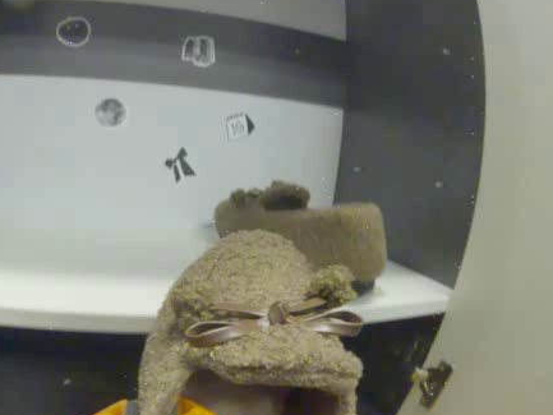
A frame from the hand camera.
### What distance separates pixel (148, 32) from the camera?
Roughly 0.468 m

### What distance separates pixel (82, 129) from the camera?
Roughly 0.456 m

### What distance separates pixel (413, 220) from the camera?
Roughly 0.468 m

